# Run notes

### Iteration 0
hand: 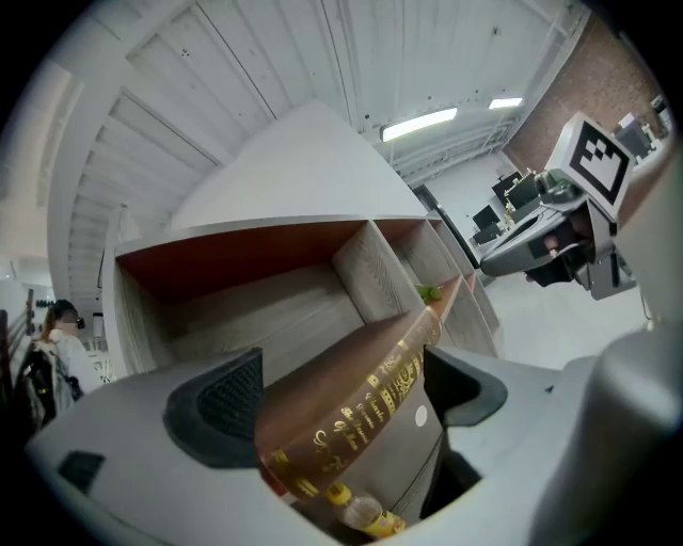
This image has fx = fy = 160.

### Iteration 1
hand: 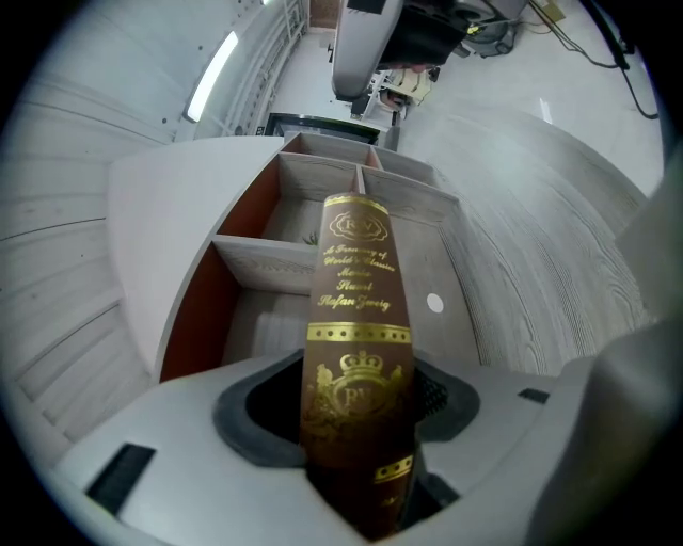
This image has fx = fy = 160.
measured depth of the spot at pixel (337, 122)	261.1 cm.
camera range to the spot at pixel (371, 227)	10.6 cm.
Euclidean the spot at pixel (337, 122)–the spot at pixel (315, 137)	334.1 cm.
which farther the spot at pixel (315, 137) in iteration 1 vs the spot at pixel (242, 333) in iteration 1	The spot at pixel (315, 137) in iteration 1.
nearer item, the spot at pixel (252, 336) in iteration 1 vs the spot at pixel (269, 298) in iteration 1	The spot at pixel (252, 336) in iteration 1.
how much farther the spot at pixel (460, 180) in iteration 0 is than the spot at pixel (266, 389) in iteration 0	297.3 cm.
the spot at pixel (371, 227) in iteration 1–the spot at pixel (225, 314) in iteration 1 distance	25.8 cm.
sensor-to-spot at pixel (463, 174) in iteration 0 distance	312.2 cm.
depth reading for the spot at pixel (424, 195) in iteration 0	341.3 cm.
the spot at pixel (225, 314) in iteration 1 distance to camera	22.0 cm.
